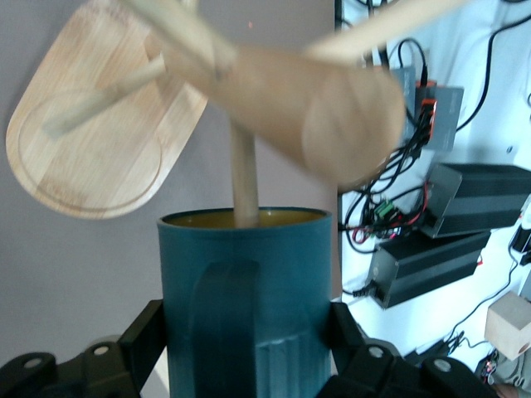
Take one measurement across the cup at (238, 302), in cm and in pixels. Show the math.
True span: about 6.6 cm
Endpoints: (163, 302), (328, 302)
Apparent span = 328 - 163 = 165 px
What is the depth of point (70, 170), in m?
0.30
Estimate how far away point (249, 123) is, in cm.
8.2
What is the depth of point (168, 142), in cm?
32.7
